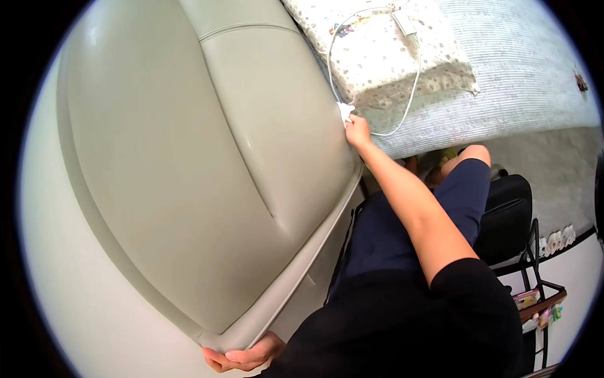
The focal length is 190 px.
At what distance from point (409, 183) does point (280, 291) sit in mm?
297

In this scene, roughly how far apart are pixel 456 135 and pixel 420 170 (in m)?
0.573

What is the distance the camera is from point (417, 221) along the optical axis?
29.4 centimetres

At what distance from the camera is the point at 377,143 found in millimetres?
583

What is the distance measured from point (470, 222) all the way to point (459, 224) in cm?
3.3

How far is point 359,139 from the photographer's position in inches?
16.69

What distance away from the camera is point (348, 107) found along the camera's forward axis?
18.45 inches

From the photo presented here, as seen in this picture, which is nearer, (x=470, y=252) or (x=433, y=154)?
(x=470, y=252)

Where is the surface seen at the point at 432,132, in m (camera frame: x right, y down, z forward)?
(0.355, -0.193, 0.484)

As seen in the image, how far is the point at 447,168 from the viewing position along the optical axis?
1.749ft

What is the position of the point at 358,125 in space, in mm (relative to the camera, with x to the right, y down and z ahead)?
(105, -172, 444)

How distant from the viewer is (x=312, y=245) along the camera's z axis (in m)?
0.361

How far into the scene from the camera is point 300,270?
0.322 m

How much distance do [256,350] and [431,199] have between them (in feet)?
1.238

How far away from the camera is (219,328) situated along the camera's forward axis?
0.220m

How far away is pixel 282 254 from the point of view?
1.029 feet

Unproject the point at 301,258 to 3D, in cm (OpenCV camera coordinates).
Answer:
(-2.7, 11.4, 33.9)

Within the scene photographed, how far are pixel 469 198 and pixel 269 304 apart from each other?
479 mm

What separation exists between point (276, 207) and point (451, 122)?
1.789 feet
